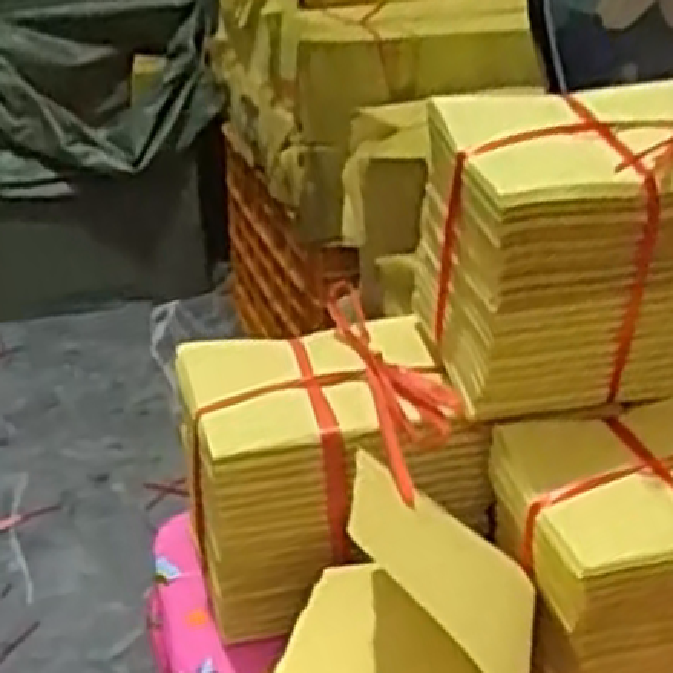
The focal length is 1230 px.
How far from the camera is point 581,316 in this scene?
63.6 centimetres

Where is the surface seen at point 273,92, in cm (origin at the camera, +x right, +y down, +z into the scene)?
(-10.0, -38.2, 199.0)

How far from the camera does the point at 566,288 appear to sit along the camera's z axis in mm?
622

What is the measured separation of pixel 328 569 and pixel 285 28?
151.9 centimetres

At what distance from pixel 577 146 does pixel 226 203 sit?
1.843 m

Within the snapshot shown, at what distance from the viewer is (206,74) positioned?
90.13 inches

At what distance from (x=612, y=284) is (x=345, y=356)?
6.19 inches

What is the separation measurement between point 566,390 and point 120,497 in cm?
144.3

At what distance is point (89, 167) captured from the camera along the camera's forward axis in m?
2.388

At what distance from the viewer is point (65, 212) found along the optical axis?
251.0 cm

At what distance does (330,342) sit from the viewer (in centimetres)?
72.4

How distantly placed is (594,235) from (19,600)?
4.729 feet

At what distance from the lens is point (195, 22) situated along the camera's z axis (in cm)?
223.5

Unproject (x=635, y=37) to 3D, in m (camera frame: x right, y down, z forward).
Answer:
(0.316, -0.313, 1.334)

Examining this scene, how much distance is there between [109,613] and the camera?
5.677 ft

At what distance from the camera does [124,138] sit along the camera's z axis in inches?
92.39

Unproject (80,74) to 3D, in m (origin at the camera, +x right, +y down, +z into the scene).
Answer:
(-0.520, -0.526, 2.549)

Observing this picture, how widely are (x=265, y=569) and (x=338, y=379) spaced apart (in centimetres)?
11.4
